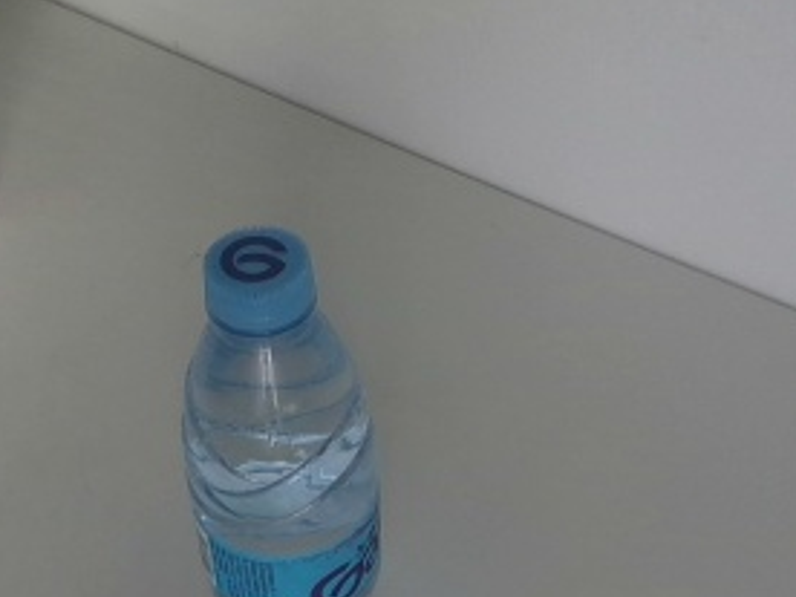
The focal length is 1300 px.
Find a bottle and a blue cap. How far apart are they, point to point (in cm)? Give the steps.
Bottle: pixel (278, 422), depth ≈ 40.2 cm
Blue cap: pixel (261, 269), depth ≈ 37.7 cm
Difference in the image plane ≈ 4.3 cm
Depth difference = 40.2 − 37.7 = 2.5 cm
Straight-line distance = √(difference in the image plane² + depth difference²) = √(4.3² + 2.5²) = 5.0 cm
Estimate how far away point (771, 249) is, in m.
0.573
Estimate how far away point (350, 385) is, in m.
0.418
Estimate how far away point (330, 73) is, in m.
0.665
